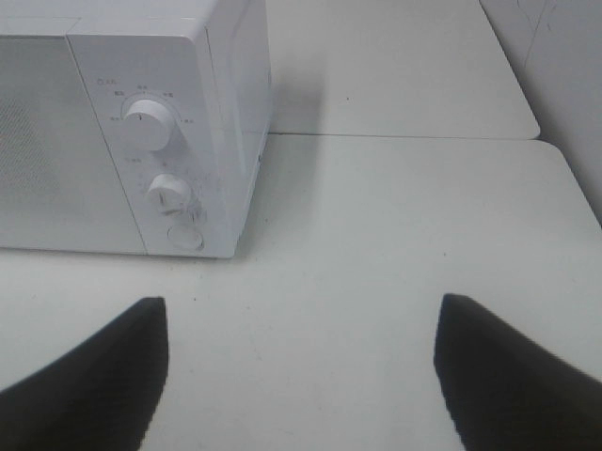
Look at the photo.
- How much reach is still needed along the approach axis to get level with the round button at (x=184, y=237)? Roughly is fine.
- 33 centimetres
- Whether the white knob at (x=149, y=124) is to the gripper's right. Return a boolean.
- False
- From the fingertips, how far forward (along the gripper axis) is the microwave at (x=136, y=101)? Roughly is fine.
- 27 centimetres
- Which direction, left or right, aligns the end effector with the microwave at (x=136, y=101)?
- Left
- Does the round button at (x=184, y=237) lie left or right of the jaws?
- Left
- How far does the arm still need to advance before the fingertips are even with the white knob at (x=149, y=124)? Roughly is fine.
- 26 centimetres
